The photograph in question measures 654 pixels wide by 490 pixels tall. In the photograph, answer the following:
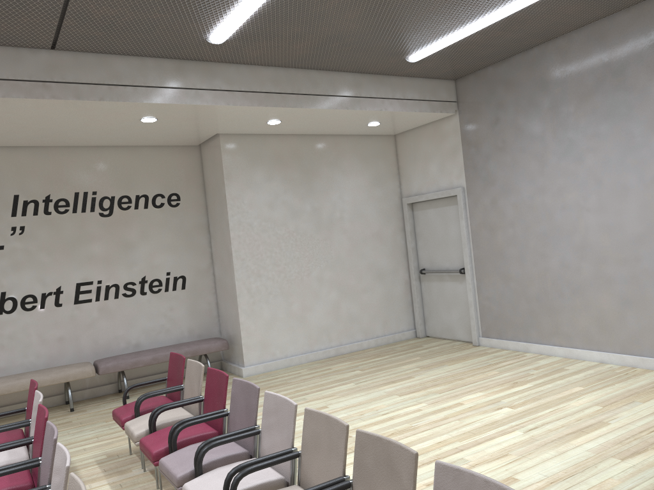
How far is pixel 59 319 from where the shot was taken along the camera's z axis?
25.3 feet

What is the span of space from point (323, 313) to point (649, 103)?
5.19 metres

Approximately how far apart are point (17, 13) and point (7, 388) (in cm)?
442

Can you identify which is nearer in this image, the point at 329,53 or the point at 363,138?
the point at 329,53

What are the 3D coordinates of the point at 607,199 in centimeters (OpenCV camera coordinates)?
(326, -54, 660)

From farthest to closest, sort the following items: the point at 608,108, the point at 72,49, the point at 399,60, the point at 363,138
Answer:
the point at 363,138, the point at 399,60, the point at 608,108, the point at 72,49

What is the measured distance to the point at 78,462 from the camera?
529cm

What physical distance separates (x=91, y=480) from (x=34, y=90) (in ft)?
12.1

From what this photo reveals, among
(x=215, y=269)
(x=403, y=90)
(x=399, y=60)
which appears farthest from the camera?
(x=215, y=269)

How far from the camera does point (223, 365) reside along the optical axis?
874 centimetres

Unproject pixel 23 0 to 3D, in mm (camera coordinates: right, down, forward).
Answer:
(-2446, -1972, 4562)

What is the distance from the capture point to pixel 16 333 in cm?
744

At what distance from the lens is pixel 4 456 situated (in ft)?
13.6

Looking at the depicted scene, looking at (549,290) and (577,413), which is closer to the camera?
(577,413)

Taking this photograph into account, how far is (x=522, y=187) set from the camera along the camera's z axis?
7.60 meters

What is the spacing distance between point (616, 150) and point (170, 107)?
5085mm

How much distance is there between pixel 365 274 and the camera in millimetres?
9319

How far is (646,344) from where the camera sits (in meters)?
6.36

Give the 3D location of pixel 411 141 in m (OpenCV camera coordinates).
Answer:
(1.41, -1.74, 9.43)

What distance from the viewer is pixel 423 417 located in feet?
18.1

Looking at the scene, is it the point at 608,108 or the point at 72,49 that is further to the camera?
the point at 608,108

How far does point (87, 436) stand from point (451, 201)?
19.6 ft

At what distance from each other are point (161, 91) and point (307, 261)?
3.56 m
